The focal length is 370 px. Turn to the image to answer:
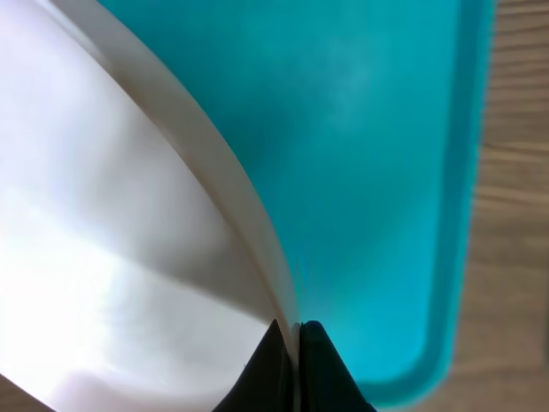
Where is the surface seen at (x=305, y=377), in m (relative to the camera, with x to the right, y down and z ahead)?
(0.006, 0.031, 0.066)

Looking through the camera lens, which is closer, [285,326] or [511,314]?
[285,326]

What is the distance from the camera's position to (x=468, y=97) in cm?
23.0

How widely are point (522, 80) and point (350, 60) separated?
0.11 m

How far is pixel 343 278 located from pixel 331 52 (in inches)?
6.07

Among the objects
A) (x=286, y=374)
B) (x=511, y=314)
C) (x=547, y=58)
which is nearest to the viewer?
(x=286, y=374)

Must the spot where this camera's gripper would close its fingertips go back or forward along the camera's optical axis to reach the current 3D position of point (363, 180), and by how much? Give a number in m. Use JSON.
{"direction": "forward", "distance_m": 0.155}

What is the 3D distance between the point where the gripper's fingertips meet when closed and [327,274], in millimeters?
175

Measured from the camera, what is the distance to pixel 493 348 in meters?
0.27

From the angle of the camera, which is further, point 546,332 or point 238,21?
point 546,332

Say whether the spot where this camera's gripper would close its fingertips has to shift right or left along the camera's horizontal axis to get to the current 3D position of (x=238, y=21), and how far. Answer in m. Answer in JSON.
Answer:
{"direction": "left", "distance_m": 0.027}

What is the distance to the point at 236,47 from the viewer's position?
23.7 cm

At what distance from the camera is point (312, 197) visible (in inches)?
10.02

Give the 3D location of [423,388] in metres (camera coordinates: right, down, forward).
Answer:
(0.112, 0.137, 0.271)

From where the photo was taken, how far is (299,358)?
0.08m

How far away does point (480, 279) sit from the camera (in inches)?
10.26

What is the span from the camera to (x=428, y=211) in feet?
0.82

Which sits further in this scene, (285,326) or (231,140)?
(231,140)

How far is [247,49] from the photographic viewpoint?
0.777ft

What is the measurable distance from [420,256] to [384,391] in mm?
111

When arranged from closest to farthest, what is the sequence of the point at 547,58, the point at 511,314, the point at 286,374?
the point at 286,374, the point at 547,58, the point at 511,314

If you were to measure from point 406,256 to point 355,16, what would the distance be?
6.44 inches

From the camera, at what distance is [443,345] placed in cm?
26.6

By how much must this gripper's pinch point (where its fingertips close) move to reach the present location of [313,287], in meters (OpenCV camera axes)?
(0.024, 0.025, 0.173)

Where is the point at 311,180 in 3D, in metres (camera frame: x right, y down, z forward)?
(0.026, -0.017, 0.252)

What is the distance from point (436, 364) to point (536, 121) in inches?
7.31

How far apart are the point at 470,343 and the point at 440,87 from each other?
0.19m
